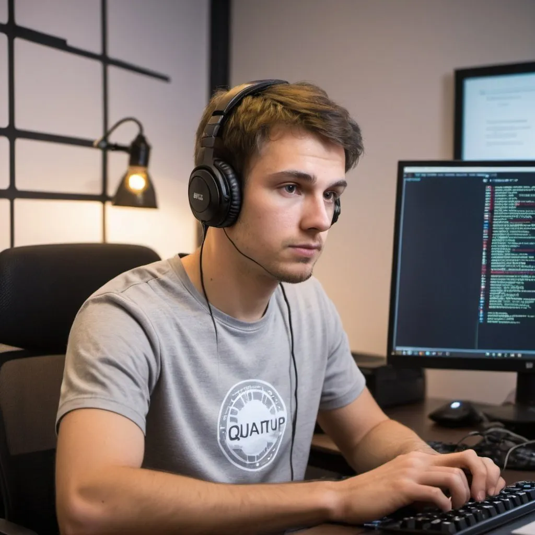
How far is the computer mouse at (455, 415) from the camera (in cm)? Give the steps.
Opposite edges: (428, 417), (482, 417)
True size ≈ 11.5 cm
Size in pixels = 482 − 428 = 54 px
Focal length ≈ 670 px
Depth = focal length × true size / size in pixels = 670 × 11.5 / 54 = 142.7 cm
